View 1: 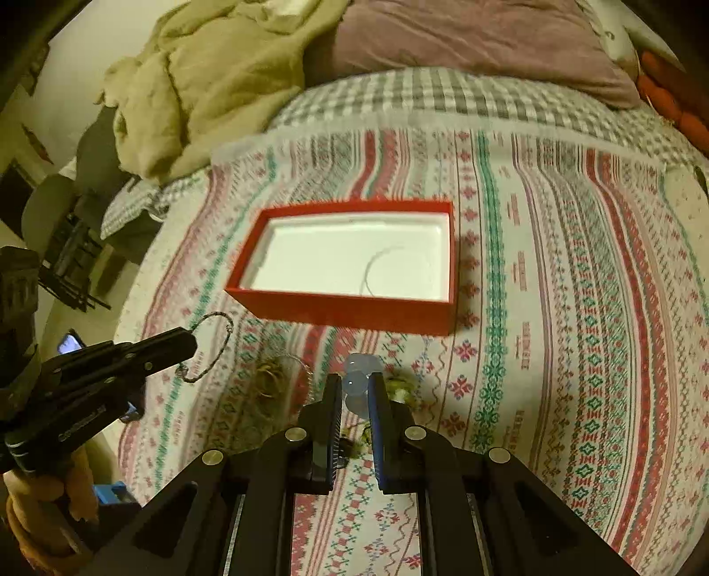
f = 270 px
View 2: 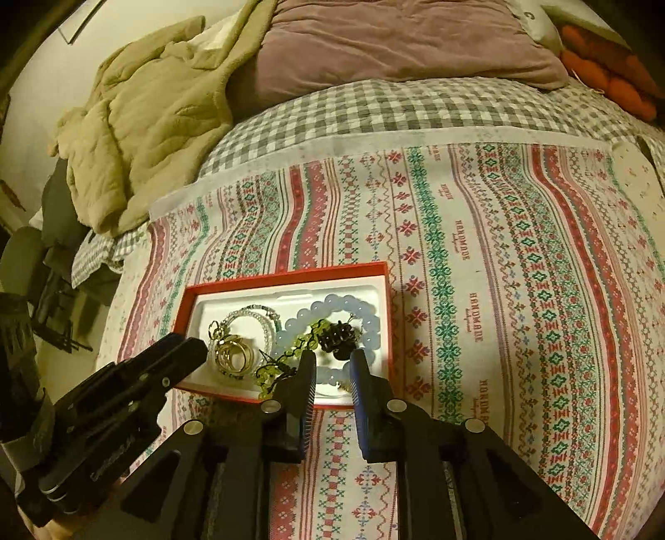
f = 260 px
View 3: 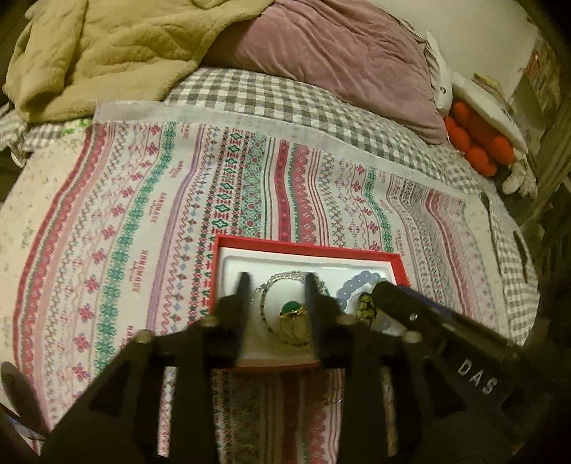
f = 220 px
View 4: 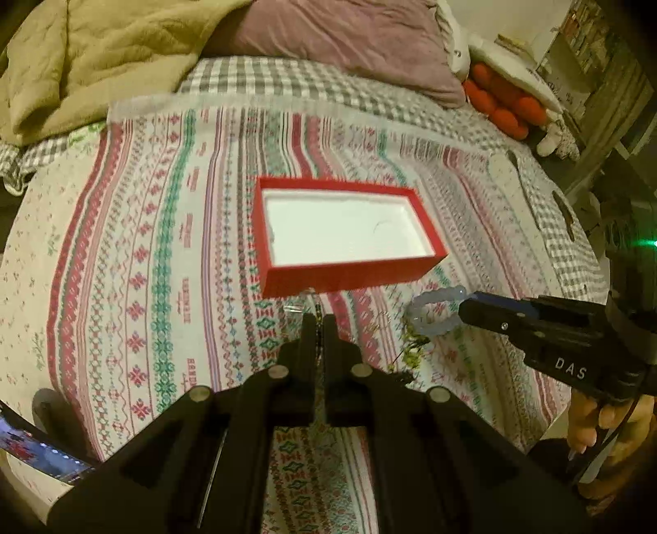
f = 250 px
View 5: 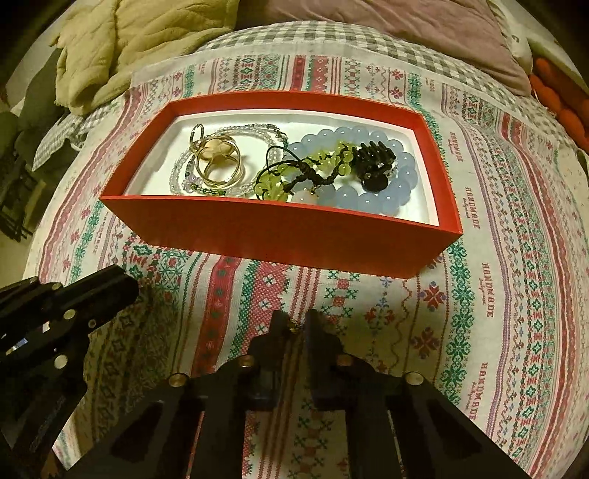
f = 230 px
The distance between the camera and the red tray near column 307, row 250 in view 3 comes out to 17.4cm.
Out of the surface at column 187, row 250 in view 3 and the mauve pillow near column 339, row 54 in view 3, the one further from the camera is the mauve pillow near column 339, row 54 in view 3.
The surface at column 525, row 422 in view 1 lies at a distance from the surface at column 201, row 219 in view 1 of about 51.9cm.
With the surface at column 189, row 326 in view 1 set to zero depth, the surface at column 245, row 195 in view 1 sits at 9.1cm.
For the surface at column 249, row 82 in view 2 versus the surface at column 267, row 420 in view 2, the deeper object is the surface at column 249, row 82 in view 2.
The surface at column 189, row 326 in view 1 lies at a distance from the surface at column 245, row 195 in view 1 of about 21.9cm.
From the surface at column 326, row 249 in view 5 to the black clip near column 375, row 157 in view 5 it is 5.2cm.
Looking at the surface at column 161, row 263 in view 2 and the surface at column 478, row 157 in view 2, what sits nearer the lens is the surface at column 478, row 157 in view 2.
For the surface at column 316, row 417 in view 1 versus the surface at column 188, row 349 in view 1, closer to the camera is the surface at column 316, row 417 in view 1.
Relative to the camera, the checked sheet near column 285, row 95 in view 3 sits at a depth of 34.6cm.
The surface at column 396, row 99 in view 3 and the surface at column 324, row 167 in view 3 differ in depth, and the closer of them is the surface at column 324, row 167 in view 3.
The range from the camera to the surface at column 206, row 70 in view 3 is 35.8cm.
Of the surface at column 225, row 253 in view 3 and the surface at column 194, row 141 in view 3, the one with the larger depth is the surface at column 194, row 141 in view 3.
